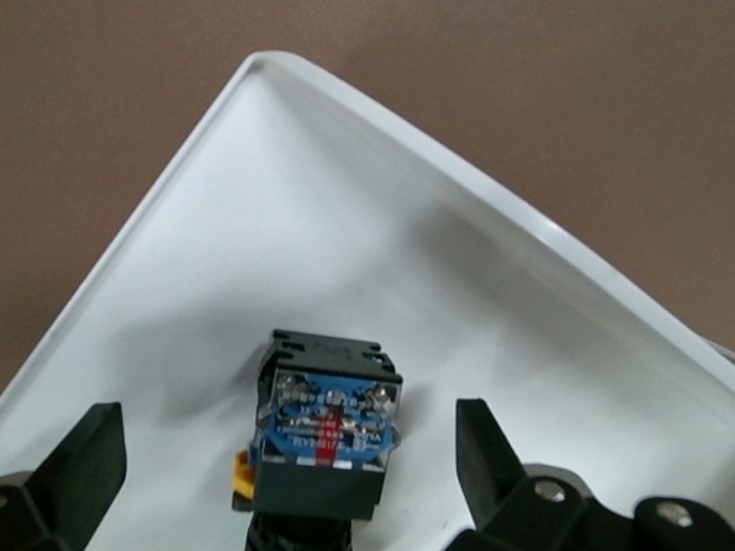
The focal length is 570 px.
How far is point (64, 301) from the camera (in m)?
0.235
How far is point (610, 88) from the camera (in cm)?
24.9
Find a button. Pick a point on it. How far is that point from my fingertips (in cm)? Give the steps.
Where the fingertips would meet: pixel (290, 410), depth ~ 16.4 cm
Button: pixel (288, 443), depth ~ 13.8 cm
Ahead = object depth - fingertip depth = 13.8 - 16.4 = -2.6 cm
Right of the fingertips ~ 0.1 cm
Down from the fingertips ~ -0.1 cm
Distance = sqrt(ahead**2 + right**2 + down**2) = sqrt((-2.6)**2 + 0.1**2 + (-0.1)**2) = 2.6 cm
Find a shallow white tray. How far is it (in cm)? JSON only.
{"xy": [296, 219], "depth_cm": 15.7}
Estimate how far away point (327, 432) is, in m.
0.139
